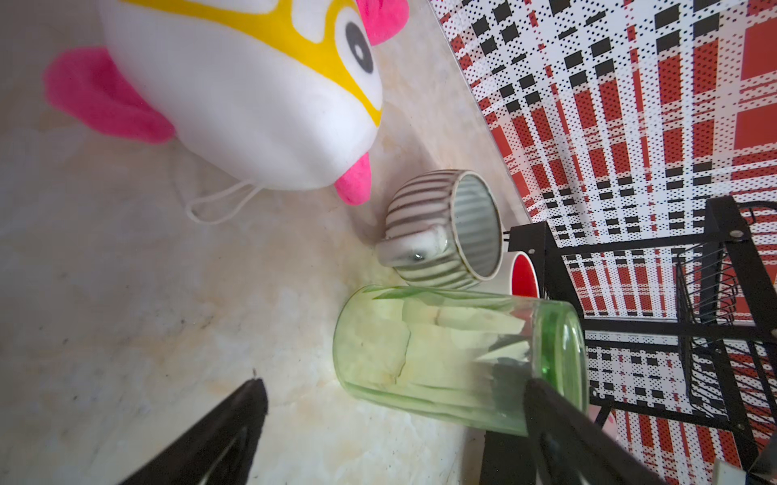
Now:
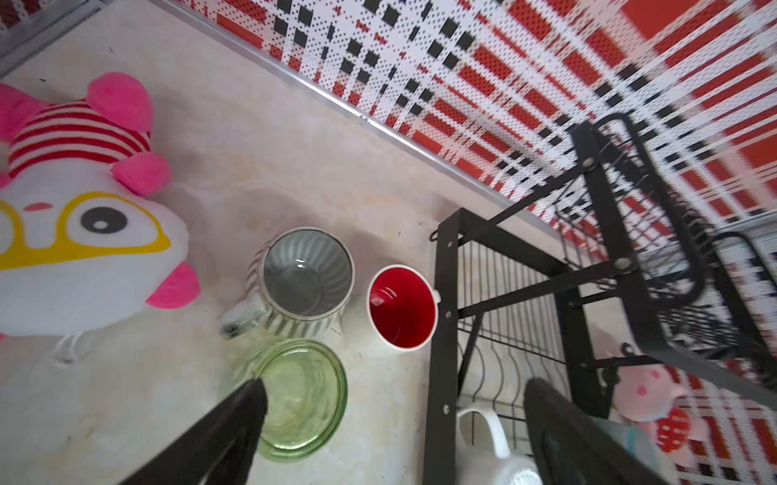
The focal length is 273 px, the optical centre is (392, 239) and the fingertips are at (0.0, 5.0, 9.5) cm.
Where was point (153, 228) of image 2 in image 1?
[380, 93]
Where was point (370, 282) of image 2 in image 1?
[512, 264]
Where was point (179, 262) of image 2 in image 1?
[367, 149]
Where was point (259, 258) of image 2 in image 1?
[441, 187]
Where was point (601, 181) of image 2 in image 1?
[749, 253]
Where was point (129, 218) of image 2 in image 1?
[373, 64]
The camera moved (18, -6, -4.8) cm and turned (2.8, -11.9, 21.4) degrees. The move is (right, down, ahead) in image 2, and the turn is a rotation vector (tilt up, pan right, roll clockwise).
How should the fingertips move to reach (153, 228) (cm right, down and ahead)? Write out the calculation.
Same point in image 1: (380, 93)
Lens distortion: small
With the camera's turn undone = (380, 93) rotated by (-2.8, 11.9, -21.4) degrees = (387, 114)
Parallax in x = 387 − 153 = 234 px
Pixels from centre = 387 − 392 = -5 px
Depth = (focal length × move right − pixels from centre × move ahead) / parallax = (273 × 18 − (-5) × (-4.8)) / 234 = (4914 − 24) / 234 = 4890 / 234 = 20.9 cm
Right of the camera = (x − centre x) × depth / focal length = (153 − 392) × 20.9 / 273 = -18.3 cm
Down from the camera = (y − centre y) × depth / focal length = (228 − 239) × 20.9 / 273 = -0.8 cm
Offset = (right, down, depth) − fingertips = (-18.3, -0.8, 20.9) − (0.0, 5.0, 9.5) = (-18.3, -5.8, 11.4) cm
Between the fingers? no
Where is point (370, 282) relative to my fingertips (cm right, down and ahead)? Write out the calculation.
Same point in image 1: (512, 264)
Lens distortion: small
With the camera's turn undone = (512, 264) rotated by (-2.8, 11.9, -21.4) degrees = (590, 218)
Parallax in x = 590 − 370 = 220 px
Pixels from centre = 590 − 392 = 198 px
Depth = (focal length × move right − pixels from centre × move ahead) / parallax = (273 × 18 − 198 × (-4.8)) / 220 = (4914 − (-950.4)) / 220 = 5864.4 / 220 = 26.7 cm
Right of the camera ≈ -2.1 cm
Down from the camera ≈ 3.9 cm
Offset = (right, down, depth) − fingertips = (-2.1, 3.9, 26.7) − (0.0, 5.0, 9.5) = (-2.1, -1.1, 17.2) cm
Between the fingers? no
